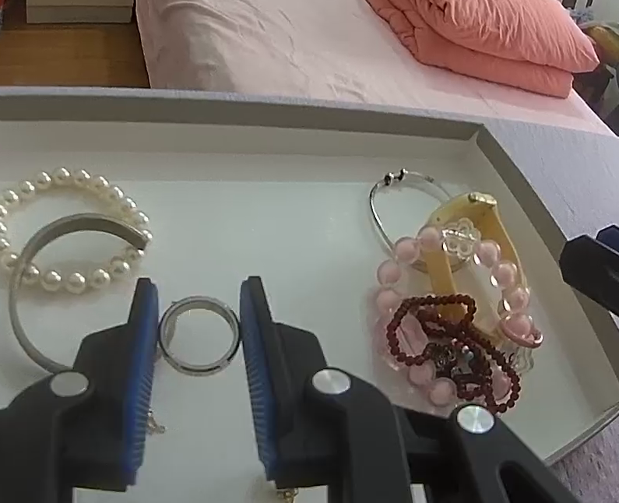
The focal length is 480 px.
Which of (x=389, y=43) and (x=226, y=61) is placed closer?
(x=226, y=61)

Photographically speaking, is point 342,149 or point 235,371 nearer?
point 235,371

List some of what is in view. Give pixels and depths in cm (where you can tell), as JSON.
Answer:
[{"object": "white tray", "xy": [212, 107], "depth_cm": 23.3}, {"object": "silver ring", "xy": [199, 346]}, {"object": "open silver bangle", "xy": [45, 249]}]

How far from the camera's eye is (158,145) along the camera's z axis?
22.9cm

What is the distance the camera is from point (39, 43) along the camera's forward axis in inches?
54.43

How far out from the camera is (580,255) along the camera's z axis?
0.512ft

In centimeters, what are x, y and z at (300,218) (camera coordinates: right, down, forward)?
(-0.5, -1.7, 24.1)

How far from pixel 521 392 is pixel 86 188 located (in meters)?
0.237

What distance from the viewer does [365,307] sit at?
223mm

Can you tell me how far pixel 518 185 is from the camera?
0.291 meters

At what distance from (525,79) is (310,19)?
680 millimetres

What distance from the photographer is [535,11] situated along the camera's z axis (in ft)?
3.867

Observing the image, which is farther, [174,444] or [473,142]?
[473,142]

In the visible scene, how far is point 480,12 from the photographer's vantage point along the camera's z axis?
1.083m

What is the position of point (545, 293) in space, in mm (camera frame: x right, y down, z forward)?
(146, 30, 269)

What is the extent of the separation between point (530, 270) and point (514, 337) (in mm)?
94

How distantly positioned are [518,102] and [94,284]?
4.428 feet

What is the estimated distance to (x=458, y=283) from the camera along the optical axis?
22.3cm
